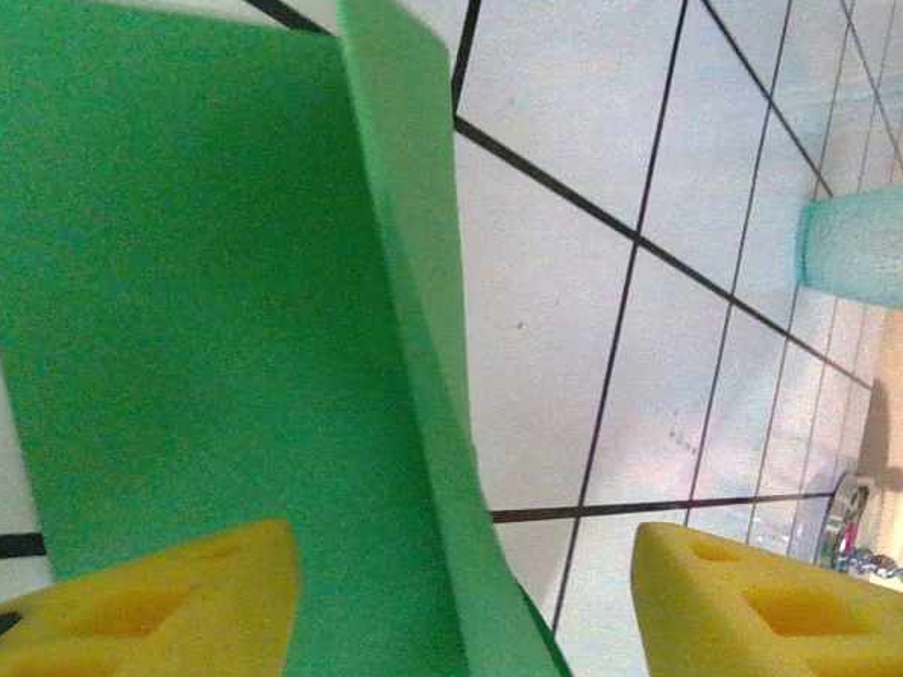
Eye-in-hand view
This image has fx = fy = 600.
Operator: How far is the plane at (x=201, y=299) from where the picture was taken (millimeters)?
Robot: Around 106 millimetres
Operator: How far is the cup at (x=880, y=243) from where the picture was taken (millimeters)?
Robot: Around 314 millimetres
Operator: Is the cup at (x=880, y=243) located on the left relative to the gripper in this image?
Robot: No
Operator: Before grasping the plane at (x=201, y=299), what lateral and vertical alignment move is needed (millimeters)?
Robot: Left by 46 millimetres, then up by 30 millimetres
